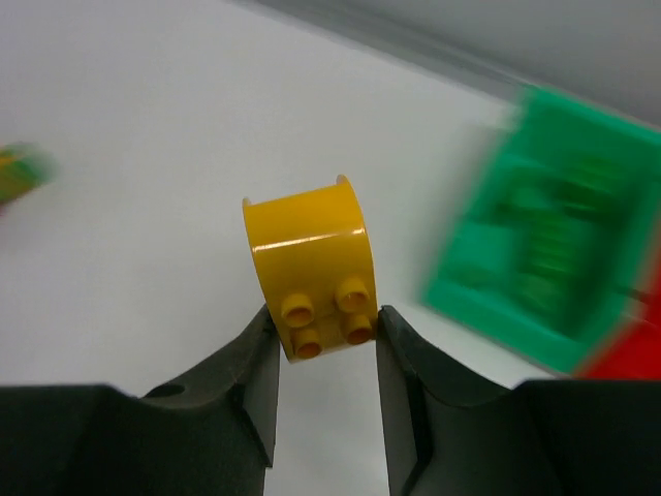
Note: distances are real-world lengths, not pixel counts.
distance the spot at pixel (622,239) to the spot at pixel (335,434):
252 mm
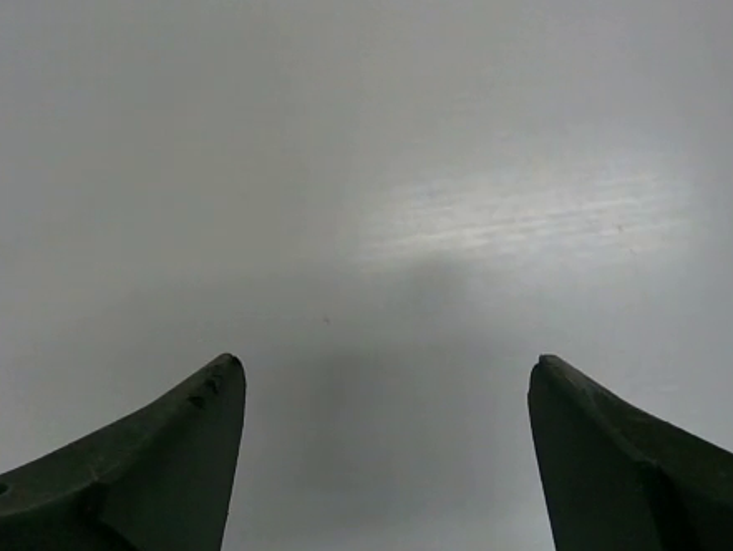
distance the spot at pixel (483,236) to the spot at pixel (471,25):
97 mm
